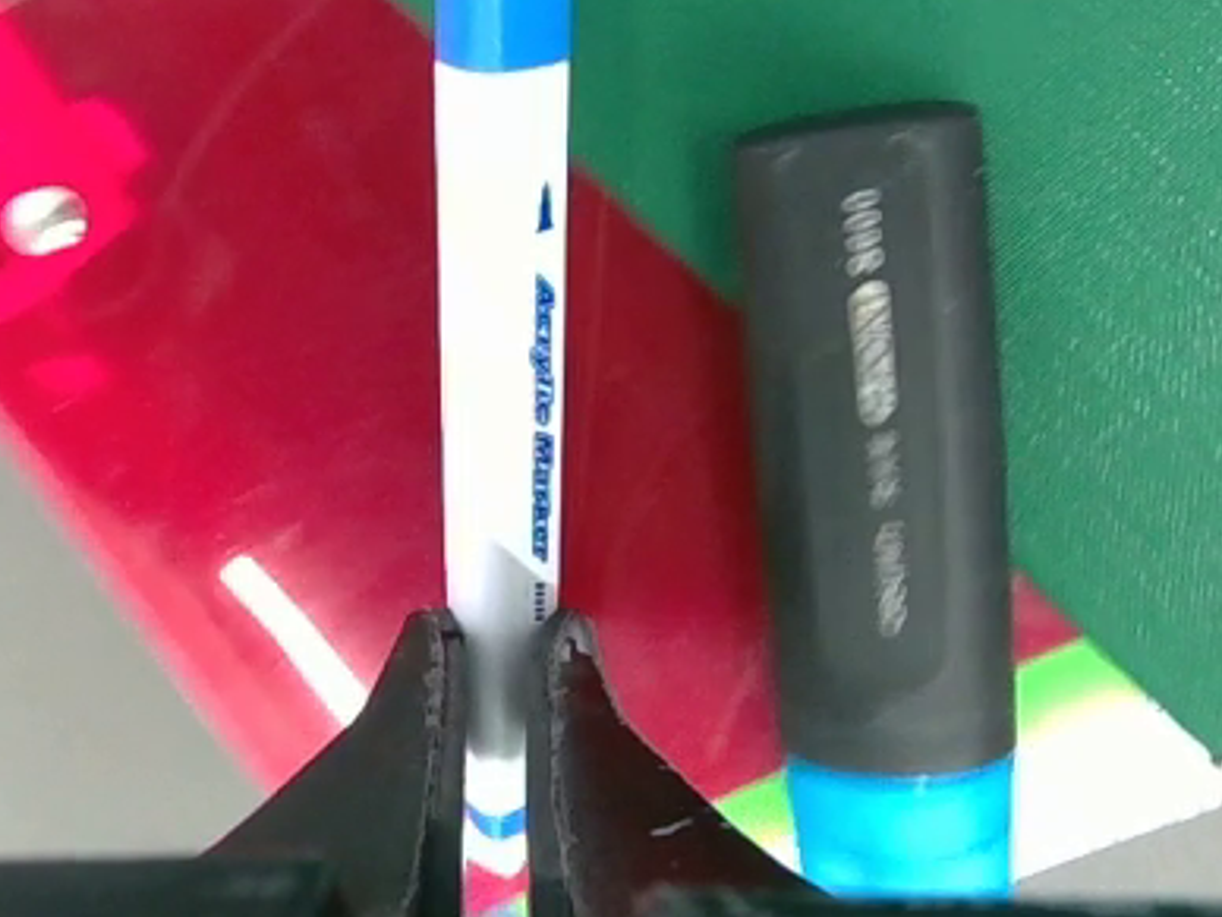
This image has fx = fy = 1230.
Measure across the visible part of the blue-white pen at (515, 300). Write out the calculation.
Real size ~ 1.2 cm
Edges: (439, 300), (565, 300)
Size in pixels = 565 - 439 = 126 px
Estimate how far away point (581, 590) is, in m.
0.159
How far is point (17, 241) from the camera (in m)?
0.157
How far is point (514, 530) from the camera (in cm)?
12.6
